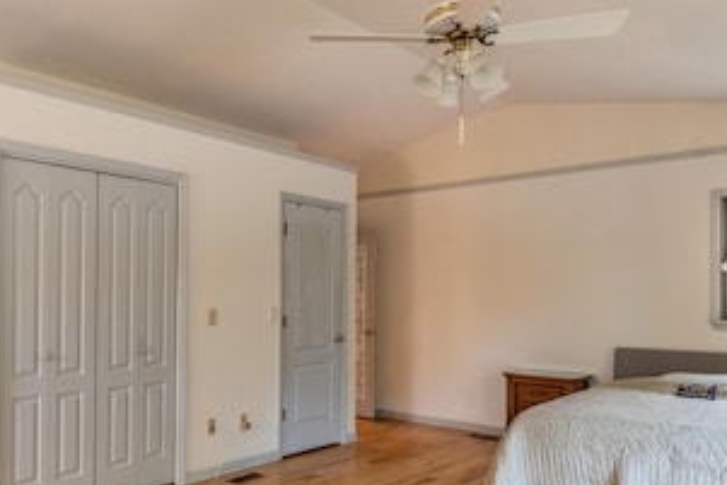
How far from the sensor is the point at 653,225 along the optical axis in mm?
5989

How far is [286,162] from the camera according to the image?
5377 mm

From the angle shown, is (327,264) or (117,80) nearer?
(117,80)

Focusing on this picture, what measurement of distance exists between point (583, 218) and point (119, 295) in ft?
13.7

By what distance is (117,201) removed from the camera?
13.3 feet

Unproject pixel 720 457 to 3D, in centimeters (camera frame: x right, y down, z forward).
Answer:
(181, 113, 368)

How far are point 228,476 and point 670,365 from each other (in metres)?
3.66

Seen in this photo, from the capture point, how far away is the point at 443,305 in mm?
6998

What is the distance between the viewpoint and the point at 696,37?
3.95 m

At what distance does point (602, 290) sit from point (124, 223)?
4.18 meters

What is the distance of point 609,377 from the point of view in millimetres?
6037

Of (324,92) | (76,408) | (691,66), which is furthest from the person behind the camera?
(324,92)

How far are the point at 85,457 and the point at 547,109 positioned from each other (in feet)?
16.3

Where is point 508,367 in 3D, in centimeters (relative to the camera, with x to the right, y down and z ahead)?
(133, 122, 652)

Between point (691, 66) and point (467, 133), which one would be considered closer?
point (691, 66)

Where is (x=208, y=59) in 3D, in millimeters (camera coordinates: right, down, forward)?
(-1108, -1268, 4637)

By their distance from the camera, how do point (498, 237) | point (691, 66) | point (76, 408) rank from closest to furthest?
1. point (76, 408)
2. point (691, 66)
3. point (498, 237)

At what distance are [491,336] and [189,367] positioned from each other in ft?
10.8

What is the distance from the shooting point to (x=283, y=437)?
17.2ft

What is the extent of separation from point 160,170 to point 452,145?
3.54 metres

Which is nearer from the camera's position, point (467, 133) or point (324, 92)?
point (324, 92)

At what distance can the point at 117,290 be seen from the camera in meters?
4.02

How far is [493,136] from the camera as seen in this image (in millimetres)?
6796
